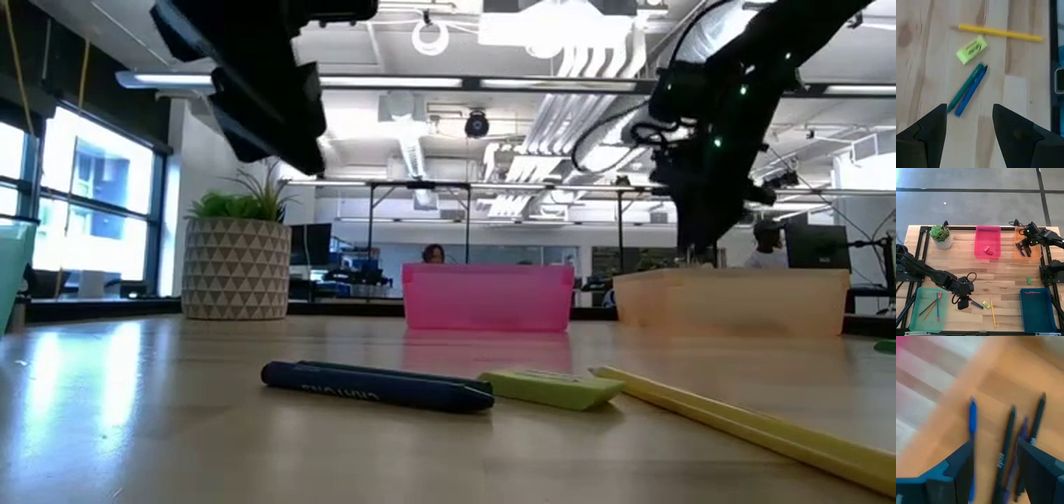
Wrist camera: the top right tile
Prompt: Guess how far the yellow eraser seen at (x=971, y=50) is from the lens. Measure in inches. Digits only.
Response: 8.8

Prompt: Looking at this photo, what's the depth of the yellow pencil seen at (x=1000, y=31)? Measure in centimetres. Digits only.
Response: 25.2

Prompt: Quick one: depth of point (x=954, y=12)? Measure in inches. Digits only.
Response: 9.0

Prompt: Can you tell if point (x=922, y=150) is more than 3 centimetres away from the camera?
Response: Yep

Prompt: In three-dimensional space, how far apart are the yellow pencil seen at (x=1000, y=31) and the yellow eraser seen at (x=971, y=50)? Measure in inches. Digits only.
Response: 2.5

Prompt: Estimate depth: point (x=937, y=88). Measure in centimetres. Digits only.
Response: 19.7

